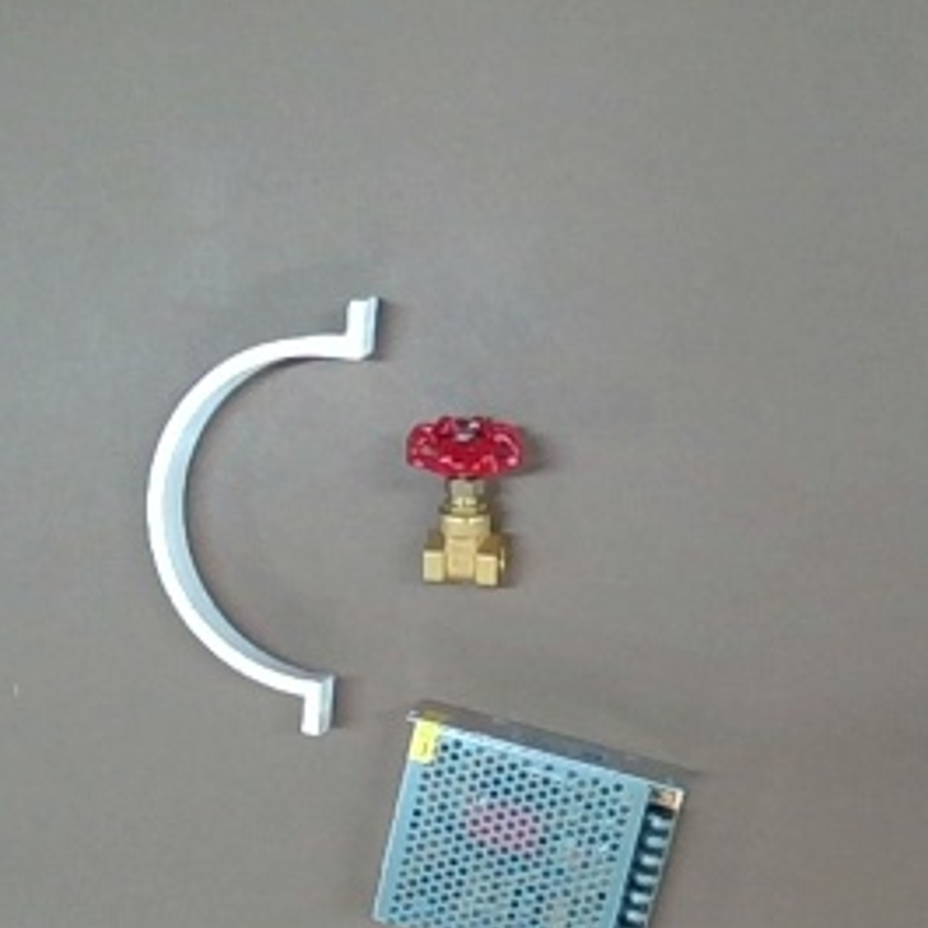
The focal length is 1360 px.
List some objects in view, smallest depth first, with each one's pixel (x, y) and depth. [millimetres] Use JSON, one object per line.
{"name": "brass valve with red handle", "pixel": [467, 453], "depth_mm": 580}
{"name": "white curved plastic bracket", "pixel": [180, 576], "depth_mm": 630}

